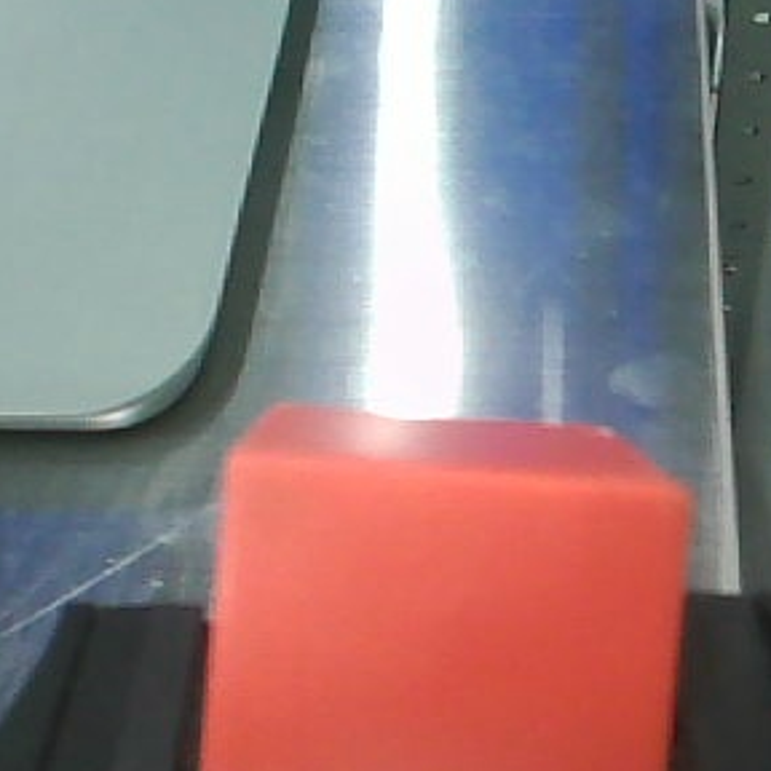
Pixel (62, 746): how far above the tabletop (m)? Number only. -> 0.194
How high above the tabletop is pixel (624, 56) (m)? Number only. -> 0.000
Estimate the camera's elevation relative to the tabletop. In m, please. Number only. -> 0.281
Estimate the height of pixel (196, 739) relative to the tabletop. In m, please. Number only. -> 0.188
